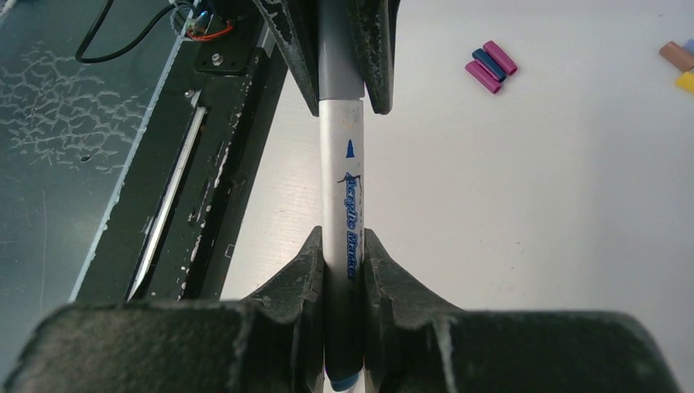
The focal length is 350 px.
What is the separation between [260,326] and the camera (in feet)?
0.13

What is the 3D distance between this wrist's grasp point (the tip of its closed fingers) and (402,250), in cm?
17.9

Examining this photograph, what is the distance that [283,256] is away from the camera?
0.34m

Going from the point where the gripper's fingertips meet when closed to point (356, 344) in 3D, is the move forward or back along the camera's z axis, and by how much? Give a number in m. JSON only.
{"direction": "back", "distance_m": 0.045}

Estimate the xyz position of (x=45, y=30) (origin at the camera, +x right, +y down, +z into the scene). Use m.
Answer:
(-0.454, -0.247, 0.521)

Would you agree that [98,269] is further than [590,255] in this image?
Yes

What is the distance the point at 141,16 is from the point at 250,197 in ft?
1.11

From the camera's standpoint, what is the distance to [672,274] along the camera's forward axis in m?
0.27

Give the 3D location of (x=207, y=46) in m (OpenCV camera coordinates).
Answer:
(-0.178, -0.188, 0.438)

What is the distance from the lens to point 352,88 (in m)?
0.09

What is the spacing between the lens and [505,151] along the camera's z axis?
329 mm

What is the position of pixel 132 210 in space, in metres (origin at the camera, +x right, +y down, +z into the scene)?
(-0.238, 0.015, 0.385)

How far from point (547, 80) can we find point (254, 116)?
311mm

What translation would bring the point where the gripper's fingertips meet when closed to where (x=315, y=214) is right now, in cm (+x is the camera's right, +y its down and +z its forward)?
(-3.2, 0.1, 19.7)

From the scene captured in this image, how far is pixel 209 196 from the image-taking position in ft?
1.23

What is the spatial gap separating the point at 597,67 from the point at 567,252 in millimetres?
186

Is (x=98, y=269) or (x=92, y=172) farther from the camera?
(x=92, y=172)

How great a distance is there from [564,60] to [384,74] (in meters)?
0.34

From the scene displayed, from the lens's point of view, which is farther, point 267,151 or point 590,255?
point 267,151

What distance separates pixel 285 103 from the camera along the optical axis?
39.7cm

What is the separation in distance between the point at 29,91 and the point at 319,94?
593 mm

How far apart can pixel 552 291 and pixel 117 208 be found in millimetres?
441

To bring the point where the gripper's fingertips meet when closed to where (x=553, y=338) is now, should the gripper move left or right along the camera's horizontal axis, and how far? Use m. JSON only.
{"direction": "right", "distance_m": 0.021}

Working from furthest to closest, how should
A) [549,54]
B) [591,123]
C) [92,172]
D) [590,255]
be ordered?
[92,172] > [549,54] > [591,123] > [590,255]

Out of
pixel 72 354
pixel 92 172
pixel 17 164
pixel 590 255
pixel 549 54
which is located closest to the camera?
pixel 72 354

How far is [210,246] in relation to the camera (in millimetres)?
365

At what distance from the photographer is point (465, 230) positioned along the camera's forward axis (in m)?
0.31
